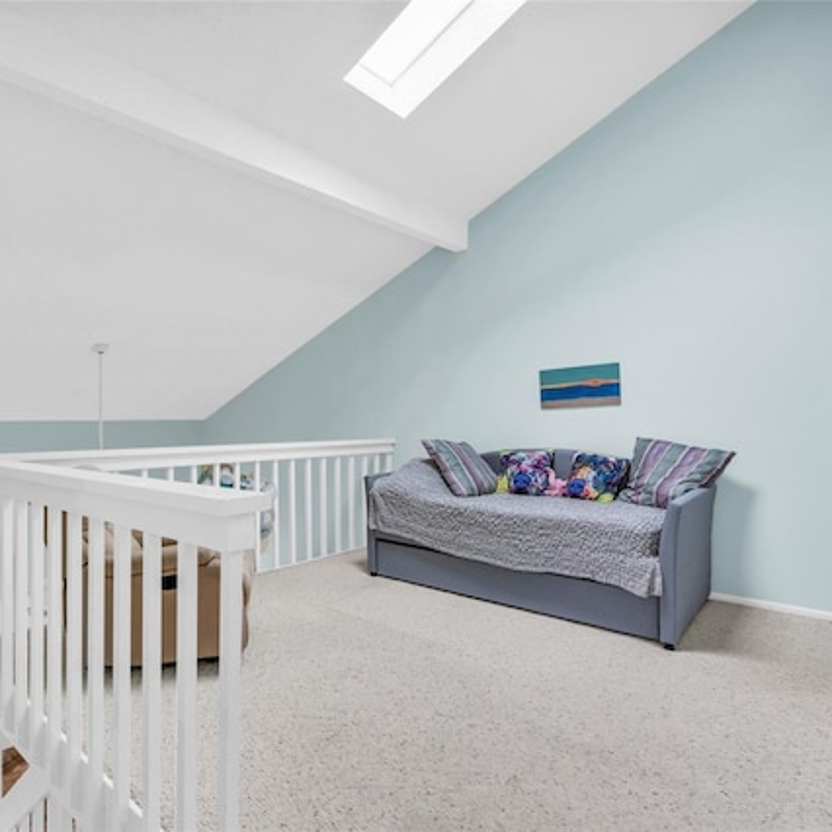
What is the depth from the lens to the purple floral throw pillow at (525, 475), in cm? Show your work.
Edges: (504, 472), (552, 472)
True size across the view ≈ 30.3 cm
Apparent size = 552 - 504 = 48 px
Focal length ≈ 540 px
Depth = focal length · true size / apparent size = 540 · 30.3 / 48 = 340.9 cm
